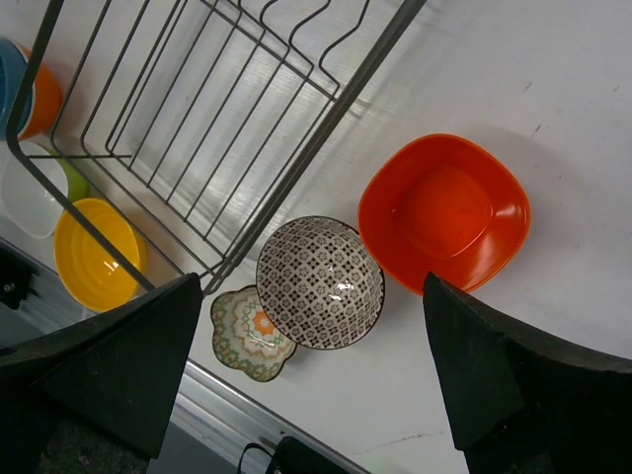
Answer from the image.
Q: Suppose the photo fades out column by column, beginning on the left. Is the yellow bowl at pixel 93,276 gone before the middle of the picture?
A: yes
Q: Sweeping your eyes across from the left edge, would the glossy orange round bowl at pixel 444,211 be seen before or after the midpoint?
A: after
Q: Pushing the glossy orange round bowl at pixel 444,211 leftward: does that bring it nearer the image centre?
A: yes
